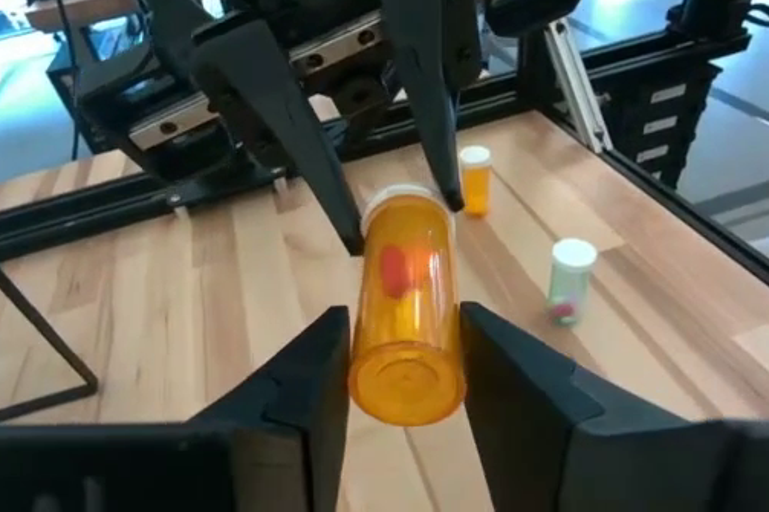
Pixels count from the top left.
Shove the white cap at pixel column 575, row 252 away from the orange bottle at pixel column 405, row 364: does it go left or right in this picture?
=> right
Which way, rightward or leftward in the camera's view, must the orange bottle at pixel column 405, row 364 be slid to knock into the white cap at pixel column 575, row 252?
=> rightward
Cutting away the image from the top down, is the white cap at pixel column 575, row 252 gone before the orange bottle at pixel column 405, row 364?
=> yes
